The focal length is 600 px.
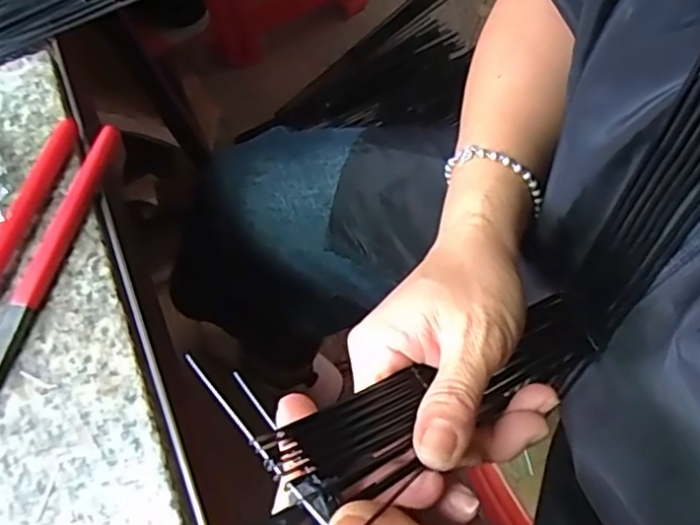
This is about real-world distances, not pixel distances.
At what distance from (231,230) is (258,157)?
0.711 meters

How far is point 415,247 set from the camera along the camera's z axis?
1.527 feet

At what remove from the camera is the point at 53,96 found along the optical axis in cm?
37.4

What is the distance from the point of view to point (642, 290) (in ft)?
0.963

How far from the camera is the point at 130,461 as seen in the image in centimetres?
28.5

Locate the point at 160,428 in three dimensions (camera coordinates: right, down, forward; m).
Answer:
(-0.086, 0.075, 0.292)

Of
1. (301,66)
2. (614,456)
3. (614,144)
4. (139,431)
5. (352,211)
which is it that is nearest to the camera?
(614,144)

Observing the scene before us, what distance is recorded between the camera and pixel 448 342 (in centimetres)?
24.0

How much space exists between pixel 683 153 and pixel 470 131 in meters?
0.115

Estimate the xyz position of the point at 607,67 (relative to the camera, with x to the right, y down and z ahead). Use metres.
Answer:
(0.107, -0.081, 0.237)

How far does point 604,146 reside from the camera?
0.251m

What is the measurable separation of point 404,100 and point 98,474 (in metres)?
1.139

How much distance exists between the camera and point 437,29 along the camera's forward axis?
1.381m

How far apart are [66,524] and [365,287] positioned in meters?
0.270

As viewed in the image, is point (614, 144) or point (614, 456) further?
point (614, 456)

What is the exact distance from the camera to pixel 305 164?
1.571 ft

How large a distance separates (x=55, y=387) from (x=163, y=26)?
1.006 m

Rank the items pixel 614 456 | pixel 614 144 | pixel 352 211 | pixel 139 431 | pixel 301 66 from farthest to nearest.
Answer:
1. pixel 301 66
2. pixel 352 211
3. pixel 614 456
4. pixel 139 431
5. pixel 614 144

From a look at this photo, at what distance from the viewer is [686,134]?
8.66 inches

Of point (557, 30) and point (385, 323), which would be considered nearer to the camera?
point (385, 323)

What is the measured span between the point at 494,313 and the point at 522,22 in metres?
0.182

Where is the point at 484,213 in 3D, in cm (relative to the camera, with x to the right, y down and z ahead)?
(6.3, -2.3, 27.8)

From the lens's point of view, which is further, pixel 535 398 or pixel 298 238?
pixel 298 238
